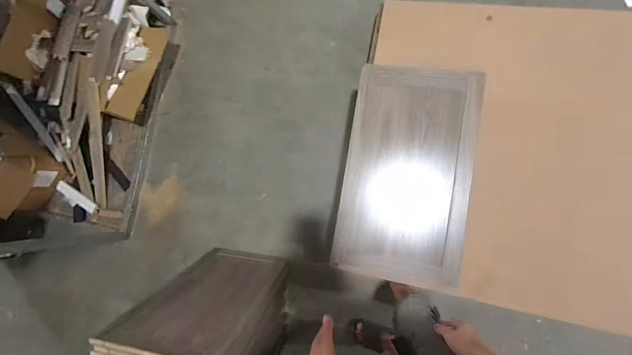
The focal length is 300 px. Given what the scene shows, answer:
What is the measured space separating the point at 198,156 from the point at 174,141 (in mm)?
176

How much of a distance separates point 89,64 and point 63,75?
17.5 centimetres

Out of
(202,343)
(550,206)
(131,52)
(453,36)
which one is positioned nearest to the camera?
(202,343)

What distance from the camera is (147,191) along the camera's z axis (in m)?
1.656

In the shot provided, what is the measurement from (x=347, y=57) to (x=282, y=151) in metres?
0.568

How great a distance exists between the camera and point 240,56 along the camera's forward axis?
1.534m

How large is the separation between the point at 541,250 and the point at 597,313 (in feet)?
0.835

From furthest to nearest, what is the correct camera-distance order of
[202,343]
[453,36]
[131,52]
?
[131,52]
[453,36]
[202,343]

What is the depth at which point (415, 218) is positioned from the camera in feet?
3.107

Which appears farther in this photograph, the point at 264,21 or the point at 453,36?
the point at 264,21

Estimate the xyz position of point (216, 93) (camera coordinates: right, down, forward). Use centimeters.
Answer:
(-52.8, -44.5, 159.2)

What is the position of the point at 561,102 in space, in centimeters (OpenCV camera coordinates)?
(92.3, -28.1, 112.6)

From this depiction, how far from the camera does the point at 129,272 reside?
1.597m

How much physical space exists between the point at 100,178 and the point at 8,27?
2.747 feet

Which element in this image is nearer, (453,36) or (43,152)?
(453,36)

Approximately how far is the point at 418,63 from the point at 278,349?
1.361m

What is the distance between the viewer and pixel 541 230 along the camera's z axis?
119.4cm

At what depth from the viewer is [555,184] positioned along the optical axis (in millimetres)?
1146

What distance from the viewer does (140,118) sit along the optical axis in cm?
168.3

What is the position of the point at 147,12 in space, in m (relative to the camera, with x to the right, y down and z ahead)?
(-0.856, -0.839, 1.522)

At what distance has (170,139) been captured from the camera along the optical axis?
1658mm

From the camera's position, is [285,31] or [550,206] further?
[285,31]

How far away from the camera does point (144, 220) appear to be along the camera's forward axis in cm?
165.6
